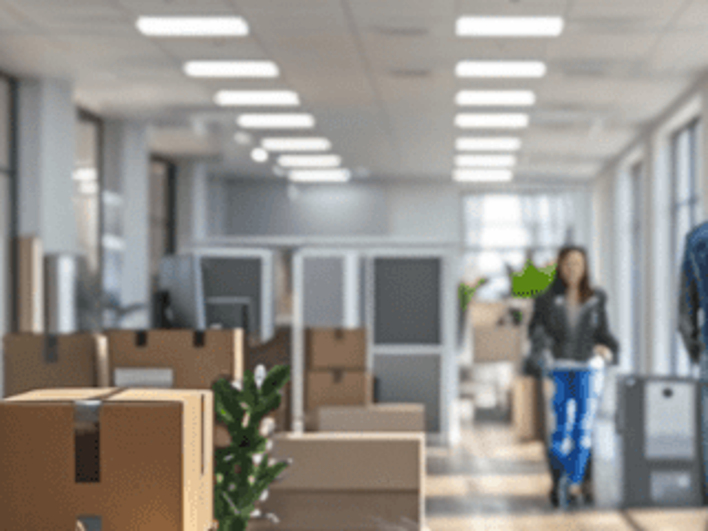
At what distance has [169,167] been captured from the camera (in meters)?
19.6

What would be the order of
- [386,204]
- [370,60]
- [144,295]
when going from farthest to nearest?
1. [386,204]
2. [144,295]
3. [370,60]

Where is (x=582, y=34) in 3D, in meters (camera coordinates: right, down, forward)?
(1.51, -1.52, 10.70)

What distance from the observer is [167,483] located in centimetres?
293

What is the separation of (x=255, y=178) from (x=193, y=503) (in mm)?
18596

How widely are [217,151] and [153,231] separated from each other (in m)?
1.38

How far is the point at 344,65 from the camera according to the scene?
12.1m

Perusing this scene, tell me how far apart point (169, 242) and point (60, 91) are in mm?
6503

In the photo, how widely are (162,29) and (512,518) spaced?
4154 mm

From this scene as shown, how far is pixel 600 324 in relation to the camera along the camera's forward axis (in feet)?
29.5

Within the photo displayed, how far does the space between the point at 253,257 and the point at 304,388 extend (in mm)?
2025

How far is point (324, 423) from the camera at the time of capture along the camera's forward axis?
27.7 ft

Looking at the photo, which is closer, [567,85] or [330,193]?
[567,85]

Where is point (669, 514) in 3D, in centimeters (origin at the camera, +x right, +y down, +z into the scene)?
(173, 137, 874)

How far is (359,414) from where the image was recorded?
28.1 feet

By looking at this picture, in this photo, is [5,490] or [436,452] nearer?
[5,490]

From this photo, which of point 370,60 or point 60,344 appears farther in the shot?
point 370,60

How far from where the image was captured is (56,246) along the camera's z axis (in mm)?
13350

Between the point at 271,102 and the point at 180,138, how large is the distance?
10.2 feet

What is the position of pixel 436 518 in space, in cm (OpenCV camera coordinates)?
(44, 135, 853)

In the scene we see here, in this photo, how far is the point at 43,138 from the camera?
13.1m

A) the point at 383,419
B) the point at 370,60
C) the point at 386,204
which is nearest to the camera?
the point at 383,419

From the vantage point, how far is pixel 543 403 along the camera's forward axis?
12667 millimetres
